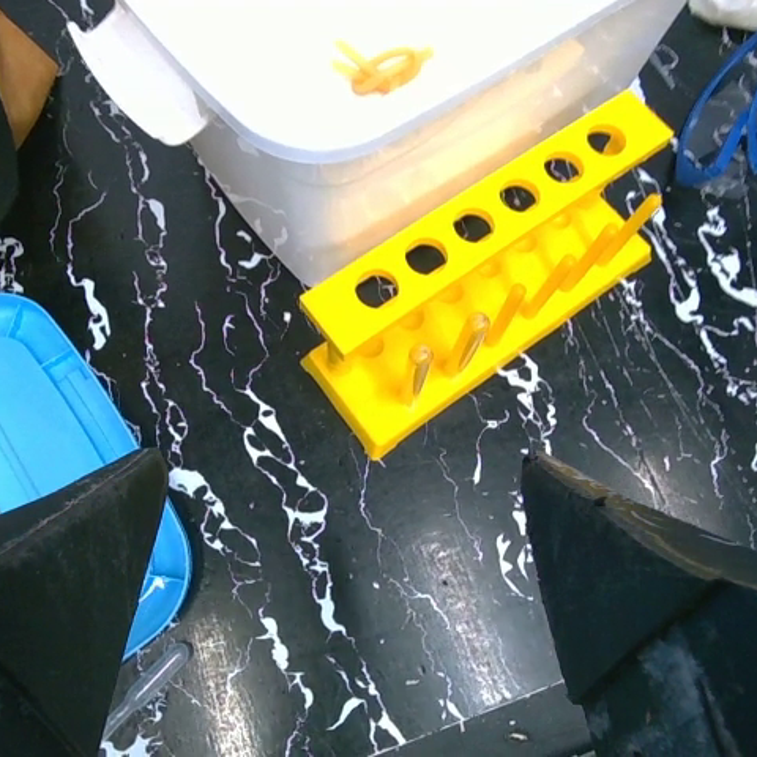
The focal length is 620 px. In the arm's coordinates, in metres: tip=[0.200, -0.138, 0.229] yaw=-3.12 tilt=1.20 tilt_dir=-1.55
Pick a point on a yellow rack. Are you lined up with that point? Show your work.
Yellow rack: pixel (488, 284)
Spot straight below the gripper: (337, 543)
Gap right in the picture ≈ 0.095 m
Gap up in the picture ≈ 0.162 m
Picture right, in the arm's axes = (cos(yaw), sin(yaw)) = (cos(-3.12), sin(-3.12)) = (-1.000, -0.022)
Picture up, in the arm's axes = (-sin(yaw), cos(yaw)) = (0.022, -1.000)
Move = gap right × picture right + gap up × picture up = 0.095 × (-1.000, -0.022) + 0.162 × (0.022, -1.000) = (-0.091, -0.164) m
Goal = tip + move = (0.200, -0.138) + (-0.091, -0.164) = (0.109, -0.302) m
Distance to move = √((-0.091)² + (-0.164)²) = 0.188 m
Lined up (within 0.02 m)? 0.188 ≥ 0.02, so no
